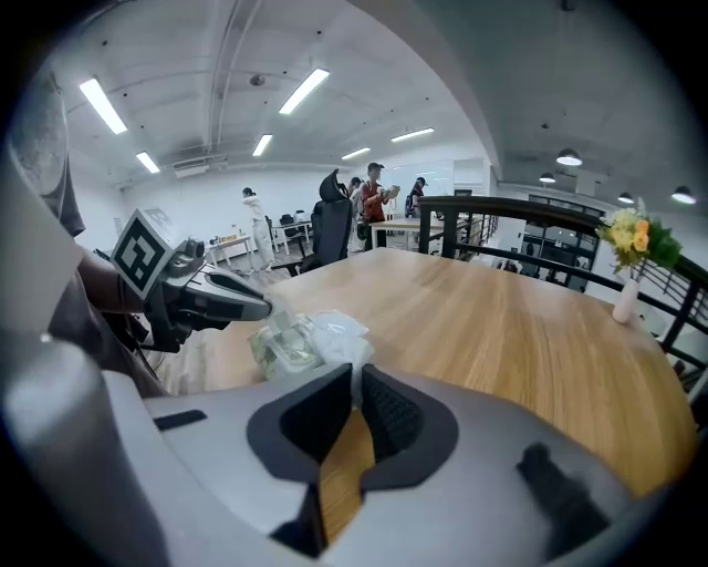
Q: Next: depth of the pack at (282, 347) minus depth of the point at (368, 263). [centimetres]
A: -48.5 cm.
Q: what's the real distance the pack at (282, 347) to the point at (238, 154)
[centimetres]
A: 639.2 cm.
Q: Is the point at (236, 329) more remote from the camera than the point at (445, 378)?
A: Yes.
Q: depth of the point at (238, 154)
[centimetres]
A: 367.4 cm.
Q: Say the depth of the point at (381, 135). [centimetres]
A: 425.5 cm.
